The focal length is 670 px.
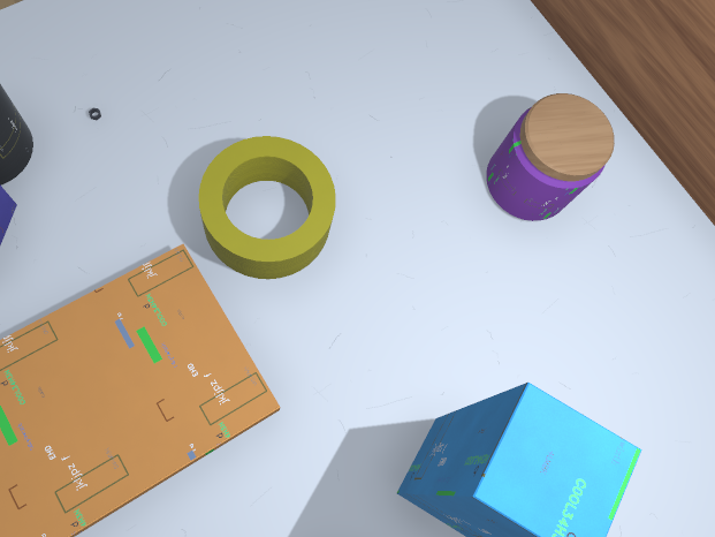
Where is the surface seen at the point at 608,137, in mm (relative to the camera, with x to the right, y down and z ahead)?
(207, -108, 563)

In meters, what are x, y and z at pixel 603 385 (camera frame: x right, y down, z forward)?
(0.216, 0.103, 0.598)

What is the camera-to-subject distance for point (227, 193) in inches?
22.84

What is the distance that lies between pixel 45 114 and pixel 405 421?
428mm

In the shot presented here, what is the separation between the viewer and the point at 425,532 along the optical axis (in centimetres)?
53.8

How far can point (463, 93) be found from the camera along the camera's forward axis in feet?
2.209

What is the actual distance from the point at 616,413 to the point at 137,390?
0.406 metres

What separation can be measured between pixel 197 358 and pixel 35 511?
0.526 feet

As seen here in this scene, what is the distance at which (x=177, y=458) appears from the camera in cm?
50.6

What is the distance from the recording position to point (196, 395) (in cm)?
52.3

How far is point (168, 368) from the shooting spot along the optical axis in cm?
52.6

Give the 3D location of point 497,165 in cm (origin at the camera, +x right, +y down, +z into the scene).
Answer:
(12.6, -9.3, 60.9)

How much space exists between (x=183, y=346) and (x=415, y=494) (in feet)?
0.702

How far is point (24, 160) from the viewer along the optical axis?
0.574 metres

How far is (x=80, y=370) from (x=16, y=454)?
7.5cm

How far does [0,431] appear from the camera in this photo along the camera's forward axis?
494mm

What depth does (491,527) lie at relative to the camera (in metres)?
0.413
